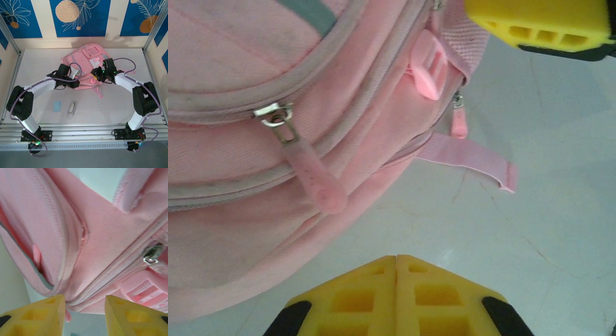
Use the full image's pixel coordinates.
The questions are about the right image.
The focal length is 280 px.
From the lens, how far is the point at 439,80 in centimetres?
15.7

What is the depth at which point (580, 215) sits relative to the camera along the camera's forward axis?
0.288 m

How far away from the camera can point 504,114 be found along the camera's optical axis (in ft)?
0.874

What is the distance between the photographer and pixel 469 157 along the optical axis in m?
0.238

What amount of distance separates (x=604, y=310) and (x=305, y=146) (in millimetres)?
341

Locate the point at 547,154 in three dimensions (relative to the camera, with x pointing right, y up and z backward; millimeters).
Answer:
(161, 14, -283)

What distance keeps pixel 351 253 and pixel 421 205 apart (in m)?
0.064

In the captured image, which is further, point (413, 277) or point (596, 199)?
point (596, 199)

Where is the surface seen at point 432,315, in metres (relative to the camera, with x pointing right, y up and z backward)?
(0.009, -0.032, -0.059)

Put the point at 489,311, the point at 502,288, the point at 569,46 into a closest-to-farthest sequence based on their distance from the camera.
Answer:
1. the point at 489,311
2. the point at 569,46
3. the point at 502,288

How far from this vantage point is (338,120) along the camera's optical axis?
11.6 centimetres

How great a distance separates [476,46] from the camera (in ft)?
0.542

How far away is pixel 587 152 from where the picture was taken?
31.3 centimetres

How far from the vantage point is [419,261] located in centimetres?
8.5

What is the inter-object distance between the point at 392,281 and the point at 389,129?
8.7cm

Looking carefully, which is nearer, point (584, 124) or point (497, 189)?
point (497, 189)

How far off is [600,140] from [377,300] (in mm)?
373
